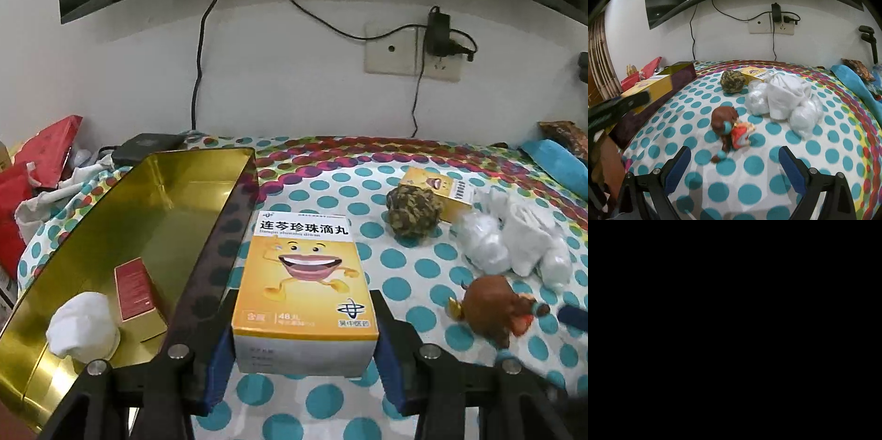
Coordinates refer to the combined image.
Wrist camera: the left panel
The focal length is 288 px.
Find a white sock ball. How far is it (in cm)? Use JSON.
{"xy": [84, 329], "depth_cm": 14.2}
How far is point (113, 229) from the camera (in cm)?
27.4
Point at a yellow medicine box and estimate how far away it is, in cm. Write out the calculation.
Location: (306, 284)
Opposite edges: (238, 291), (370, 298)
Span in the image = √((370 - 238)² + (298 - 291)²) = 132 px
Real span ≈ 5.1 cm
Distance = focal length × real span / span in the image = 288 × 5.1 / 132 = 11.1 cm
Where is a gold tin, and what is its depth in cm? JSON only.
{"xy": [131, 233], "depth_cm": 29.4}
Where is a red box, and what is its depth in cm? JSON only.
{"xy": [135, 294], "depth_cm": 18.2}
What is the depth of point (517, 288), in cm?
20.8
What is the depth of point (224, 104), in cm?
47.3
